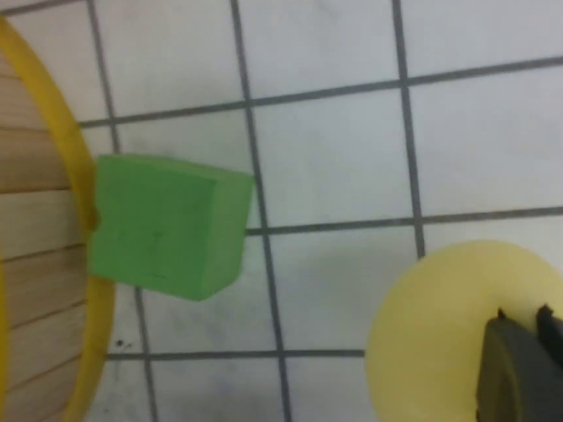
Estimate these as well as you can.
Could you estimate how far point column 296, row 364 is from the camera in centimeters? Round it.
Approximately 19 cm
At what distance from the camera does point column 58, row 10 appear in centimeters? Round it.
Approximately 20 cm
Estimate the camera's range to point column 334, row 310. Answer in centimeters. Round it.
Approximately 19 cm
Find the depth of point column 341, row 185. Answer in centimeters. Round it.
Approximately 18 cm
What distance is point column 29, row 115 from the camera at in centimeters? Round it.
Approximately 18 cm
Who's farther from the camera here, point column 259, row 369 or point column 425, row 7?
Point column 259, row 369
